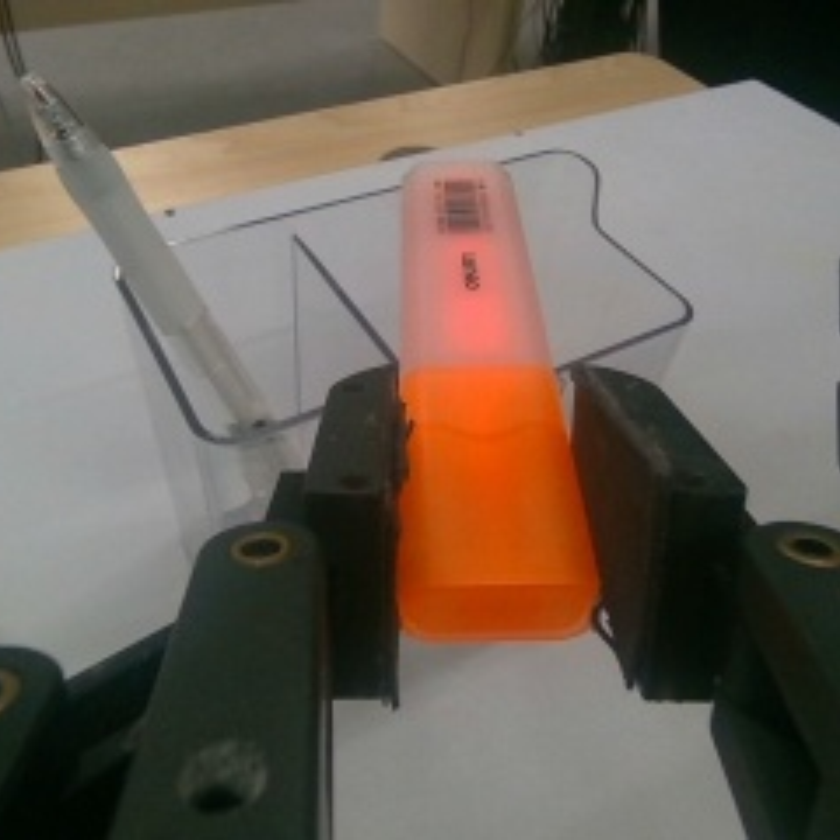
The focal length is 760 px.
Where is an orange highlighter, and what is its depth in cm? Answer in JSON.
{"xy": [484, 435], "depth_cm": 9.2}
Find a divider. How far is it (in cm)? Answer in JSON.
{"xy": [344, 306], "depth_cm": 16.7}
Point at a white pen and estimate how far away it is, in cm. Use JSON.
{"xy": [131, 246], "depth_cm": 15.5}
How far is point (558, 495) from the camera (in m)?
0.088
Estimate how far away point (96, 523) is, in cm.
23.6
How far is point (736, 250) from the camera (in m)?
0.370
